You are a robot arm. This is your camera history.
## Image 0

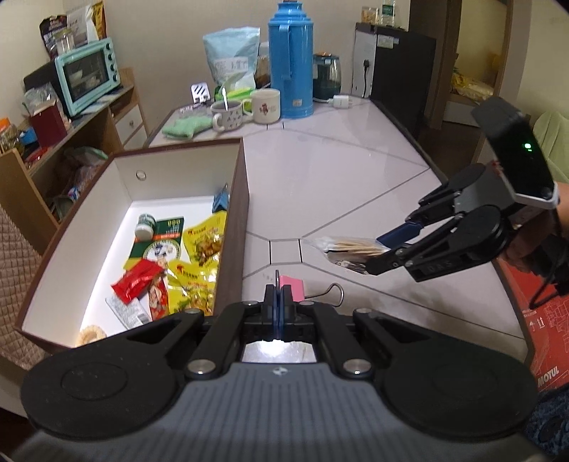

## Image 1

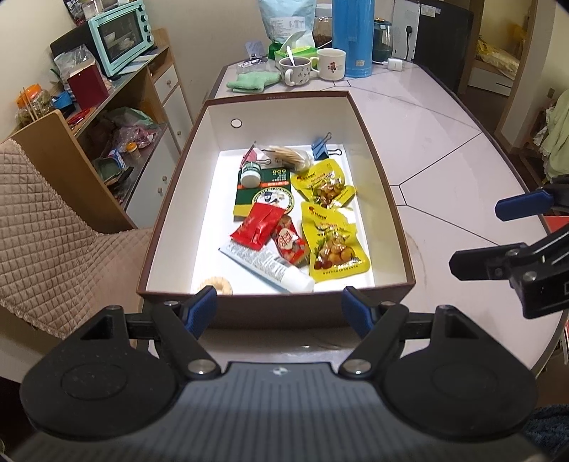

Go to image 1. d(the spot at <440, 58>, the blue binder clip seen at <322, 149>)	97.1 centimeters
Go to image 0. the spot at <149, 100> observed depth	123.0 centimeters
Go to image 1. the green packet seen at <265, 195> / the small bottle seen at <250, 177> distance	3.8 centimeters
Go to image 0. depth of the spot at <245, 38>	68.1 centimeters
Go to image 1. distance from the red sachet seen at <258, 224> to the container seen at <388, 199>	17.3 centimeters
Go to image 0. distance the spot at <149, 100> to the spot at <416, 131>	141.6 centimeters
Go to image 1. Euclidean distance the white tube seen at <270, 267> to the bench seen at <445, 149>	44.8 centimeters
